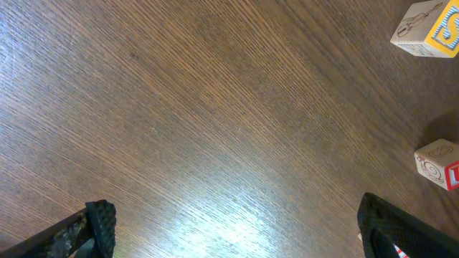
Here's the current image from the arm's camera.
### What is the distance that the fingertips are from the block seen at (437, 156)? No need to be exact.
223mm

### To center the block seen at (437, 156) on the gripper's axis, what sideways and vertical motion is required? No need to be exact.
right 191mm, down 43mm

